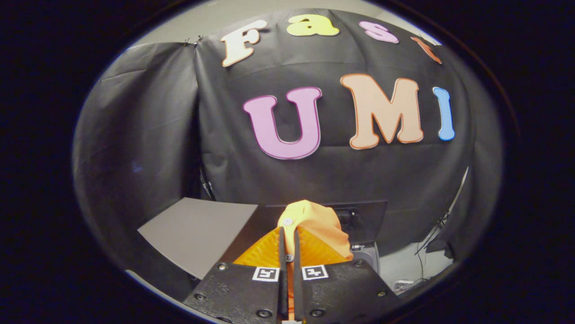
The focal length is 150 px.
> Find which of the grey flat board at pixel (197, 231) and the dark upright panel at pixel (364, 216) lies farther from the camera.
The dark upright panel
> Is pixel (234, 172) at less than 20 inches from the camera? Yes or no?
No
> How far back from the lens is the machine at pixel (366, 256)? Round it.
14 inches
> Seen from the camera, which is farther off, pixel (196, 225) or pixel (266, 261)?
Pixel (196, 225)
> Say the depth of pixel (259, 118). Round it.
21 inches
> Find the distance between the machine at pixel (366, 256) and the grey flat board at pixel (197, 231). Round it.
20 inches
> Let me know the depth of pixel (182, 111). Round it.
18 inches
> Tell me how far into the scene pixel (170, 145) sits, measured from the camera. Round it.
18 inches
